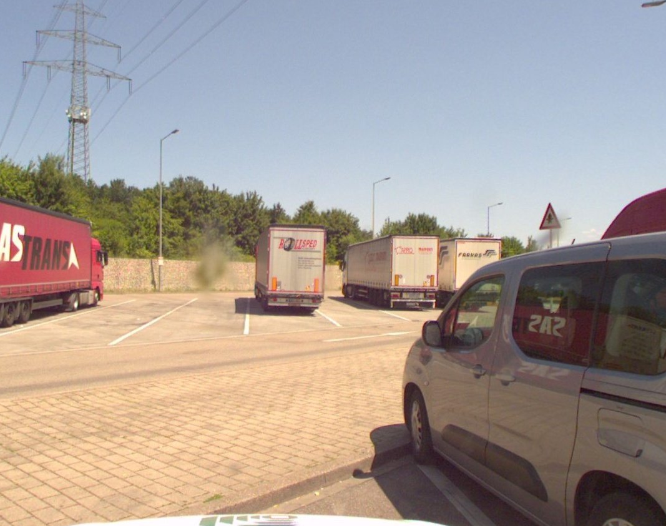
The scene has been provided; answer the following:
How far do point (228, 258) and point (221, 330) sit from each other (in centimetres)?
3791

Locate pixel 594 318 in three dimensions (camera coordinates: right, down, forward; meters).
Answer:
(1.20, 0.26, 3.09)

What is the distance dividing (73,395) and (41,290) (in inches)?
611

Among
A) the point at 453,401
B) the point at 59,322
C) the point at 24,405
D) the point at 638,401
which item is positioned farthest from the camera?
the point at 59,322

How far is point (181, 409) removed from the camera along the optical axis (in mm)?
6654

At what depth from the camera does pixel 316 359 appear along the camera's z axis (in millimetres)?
10920

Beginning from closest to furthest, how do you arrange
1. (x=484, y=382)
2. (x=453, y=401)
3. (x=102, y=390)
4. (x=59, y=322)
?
(x=484, y=382) → (x=453, y=401) → (x=102, y=390) → (x=59, y=322)

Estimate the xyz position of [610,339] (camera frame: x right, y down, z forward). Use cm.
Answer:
(138, 39, 335)

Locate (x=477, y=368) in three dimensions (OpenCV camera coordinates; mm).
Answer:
(883, 669, 4035)

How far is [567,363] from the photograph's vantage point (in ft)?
10.5

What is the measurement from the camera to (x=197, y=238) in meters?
53.1

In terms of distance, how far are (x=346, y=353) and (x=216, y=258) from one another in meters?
44.6

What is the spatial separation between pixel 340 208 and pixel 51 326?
58.9 metres

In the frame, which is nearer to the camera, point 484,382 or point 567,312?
point 567,312

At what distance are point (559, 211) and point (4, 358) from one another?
580 inches

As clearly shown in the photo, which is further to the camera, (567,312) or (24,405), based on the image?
(24,405)

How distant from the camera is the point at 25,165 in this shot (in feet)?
138

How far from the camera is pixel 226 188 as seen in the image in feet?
193

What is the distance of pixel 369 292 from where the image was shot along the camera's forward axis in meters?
38.7

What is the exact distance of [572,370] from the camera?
122 inches

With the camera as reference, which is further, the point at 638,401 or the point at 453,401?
the point at 453,401

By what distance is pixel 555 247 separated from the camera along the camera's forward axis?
3.57 meters

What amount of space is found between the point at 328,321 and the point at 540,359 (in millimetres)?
21315
